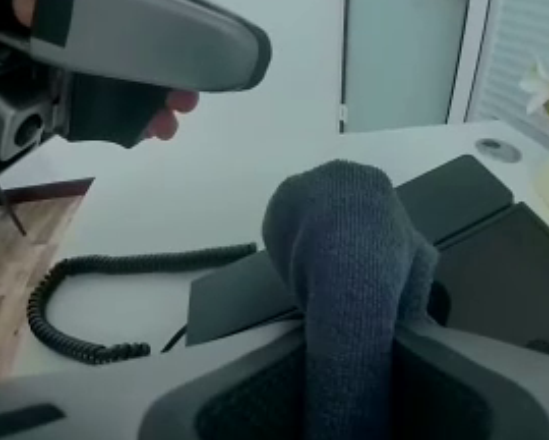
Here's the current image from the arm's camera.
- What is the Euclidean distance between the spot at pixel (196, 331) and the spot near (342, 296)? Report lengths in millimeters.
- 109 millimetres
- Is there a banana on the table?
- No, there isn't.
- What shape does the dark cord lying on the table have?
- It is coiled like a spring and bends in a curve.
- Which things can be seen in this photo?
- A dark sock-like item, a coiled cord, a desk phone, a white table, a gripper, fingers and a white flower.
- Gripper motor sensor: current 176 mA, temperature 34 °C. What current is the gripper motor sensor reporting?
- The gripper motor current is 176 mA.
